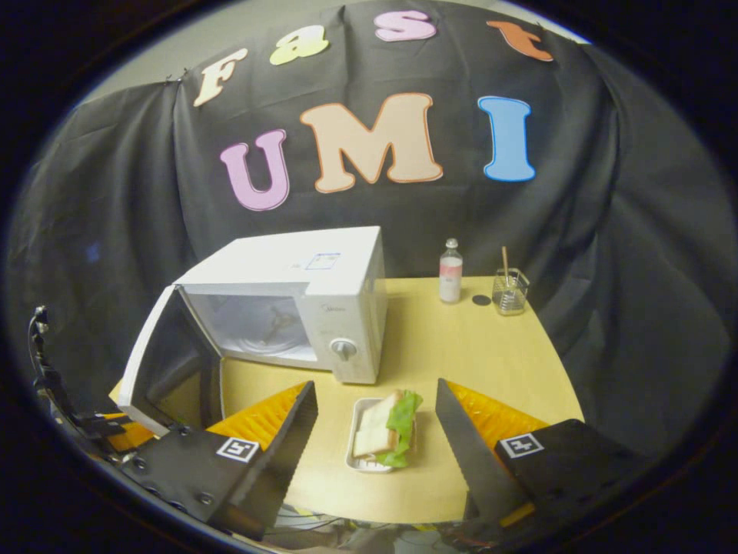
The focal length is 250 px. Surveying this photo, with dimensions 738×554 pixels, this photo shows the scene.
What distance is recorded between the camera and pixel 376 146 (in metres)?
0.59

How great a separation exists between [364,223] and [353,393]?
0.53 m

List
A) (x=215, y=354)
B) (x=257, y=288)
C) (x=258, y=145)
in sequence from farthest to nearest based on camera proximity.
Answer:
(x=258, y=145) → (x=215, y=354) → (x=257, y=288)

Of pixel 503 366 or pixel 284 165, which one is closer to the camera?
pixel 503 366

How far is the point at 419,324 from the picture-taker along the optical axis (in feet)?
1.90

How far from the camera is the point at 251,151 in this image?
0.66 metres

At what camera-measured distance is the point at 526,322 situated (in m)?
0.51

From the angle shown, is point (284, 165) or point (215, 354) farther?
point (284, 165)

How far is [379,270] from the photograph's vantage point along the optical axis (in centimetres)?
52.2

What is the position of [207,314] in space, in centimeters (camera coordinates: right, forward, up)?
(-39.3, 49.7, -9.9)

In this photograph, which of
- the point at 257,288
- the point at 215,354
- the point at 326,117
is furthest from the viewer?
the point at 326,117

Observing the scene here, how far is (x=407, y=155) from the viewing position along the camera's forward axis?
593 millimetres

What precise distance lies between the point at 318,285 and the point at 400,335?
0.944 feet

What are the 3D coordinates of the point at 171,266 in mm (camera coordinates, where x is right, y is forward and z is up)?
(-986, 927, 68)

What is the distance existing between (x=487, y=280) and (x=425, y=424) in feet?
1.81

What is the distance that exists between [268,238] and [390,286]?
0.40 metres

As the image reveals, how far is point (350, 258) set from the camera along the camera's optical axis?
426 mm

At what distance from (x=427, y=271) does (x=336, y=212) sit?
35.4cm

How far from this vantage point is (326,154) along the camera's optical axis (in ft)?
2.06

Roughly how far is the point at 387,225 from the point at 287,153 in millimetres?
409

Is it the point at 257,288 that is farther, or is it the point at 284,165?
the point at 284,165

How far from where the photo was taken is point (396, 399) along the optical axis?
280mm

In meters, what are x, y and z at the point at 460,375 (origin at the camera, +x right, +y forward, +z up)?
(0.175, 0.416, -0.213)
